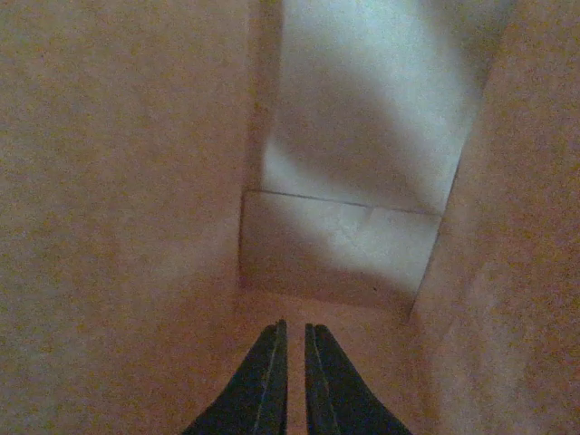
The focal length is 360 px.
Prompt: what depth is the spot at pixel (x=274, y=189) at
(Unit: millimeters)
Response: Approximately 222 mm.

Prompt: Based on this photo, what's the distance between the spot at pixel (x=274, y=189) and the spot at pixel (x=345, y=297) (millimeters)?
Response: They're about 92 mm apart.

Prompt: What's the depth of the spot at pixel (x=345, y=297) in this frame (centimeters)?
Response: It's about 24.8 cm away.

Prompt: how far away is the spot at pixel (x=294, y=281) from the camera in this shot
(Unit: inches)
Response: Close to 9.6 in.

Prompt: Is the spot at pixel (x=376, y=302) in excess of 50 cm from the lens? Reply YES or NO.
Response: NO

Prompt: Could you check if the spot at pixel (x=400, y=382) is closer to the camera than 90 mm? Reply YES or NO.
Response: NO

